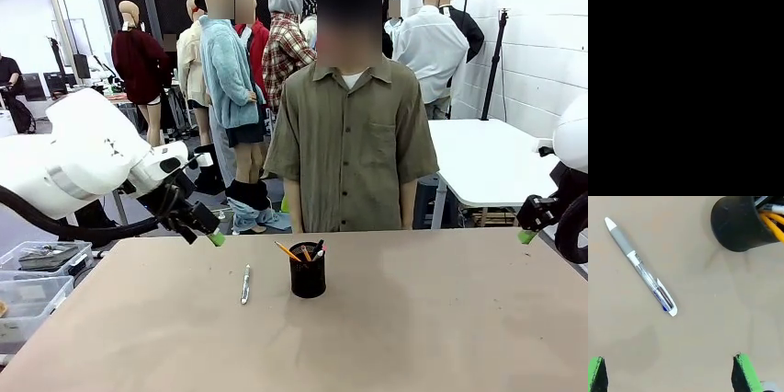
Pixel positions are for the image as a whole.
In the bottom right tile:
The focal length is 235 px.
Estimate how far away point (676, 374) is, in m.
0.297
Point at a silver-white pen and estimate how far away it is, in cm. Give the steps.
Pixel: (641, 267)
Opposite edges: (606, 217), (675, 314)
Size in the image = sqrt((675 - 606)^2 + (314 - 217)^2) = 119 px
True size: about 14.4 cm
Distance from the camera = focal length * true size / size in the image = 235 * 14.4 / 119 = 28.4 cm
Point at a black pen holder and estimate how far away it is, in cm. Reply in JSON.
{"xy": [740, 213], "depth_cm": 23.6}
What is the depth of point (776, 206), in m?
0.237
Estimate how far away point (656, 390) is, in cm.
29.1
